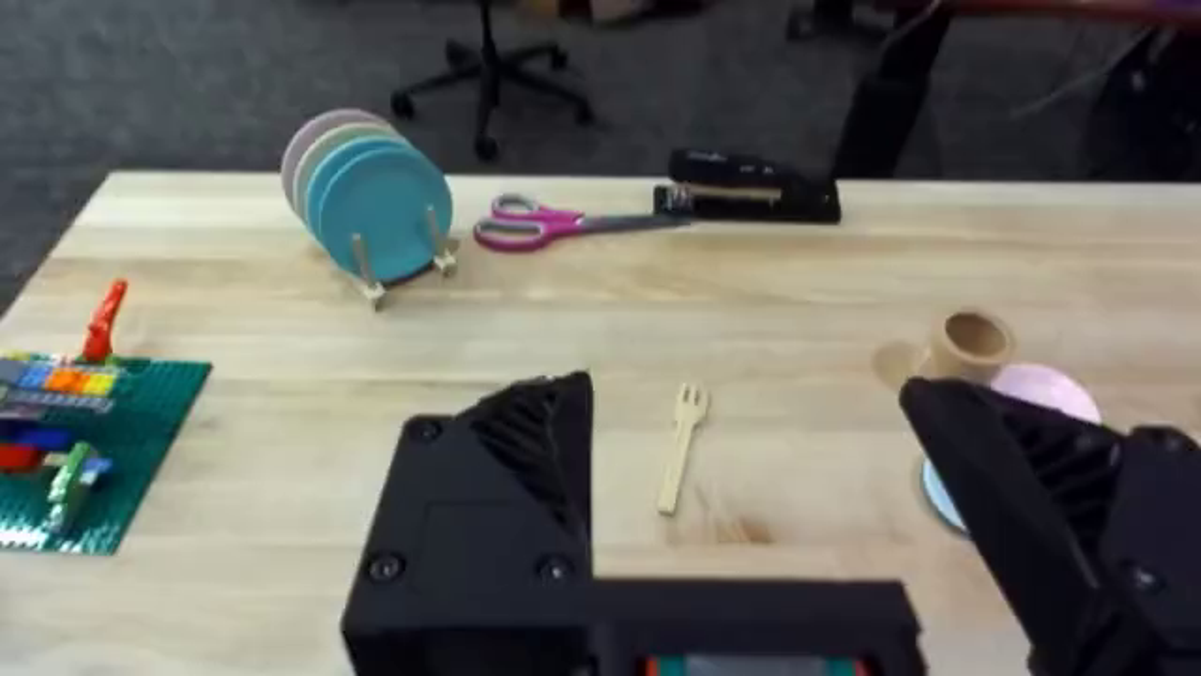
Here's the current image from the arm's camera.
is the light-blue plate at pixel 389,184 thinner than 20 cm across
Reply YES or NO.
YES.

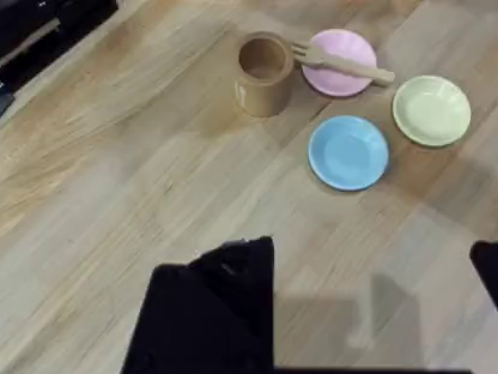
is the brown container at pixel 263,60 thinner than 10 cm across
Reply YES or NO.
YES.

